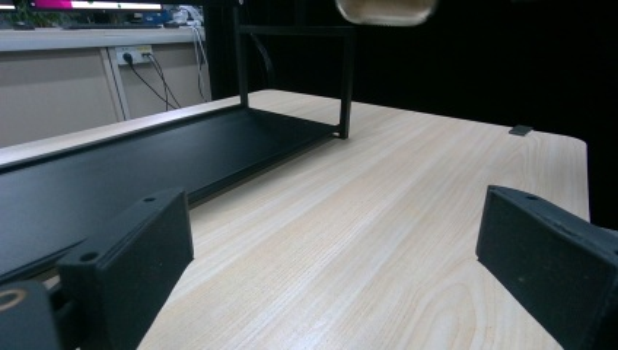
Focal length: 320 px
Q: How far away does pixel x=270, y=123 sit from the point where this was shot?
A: 47 cm
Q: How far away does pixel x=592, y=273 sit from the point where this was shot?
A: 6 cm
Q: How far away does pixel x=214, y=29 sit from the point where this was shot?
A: 137 cm
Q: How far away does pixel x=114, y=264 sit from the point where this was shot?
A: 6 cm
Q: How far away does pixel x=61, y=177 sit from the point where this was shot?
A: 31 cm
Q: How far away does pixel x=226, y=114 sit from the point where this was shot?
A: 52 cm
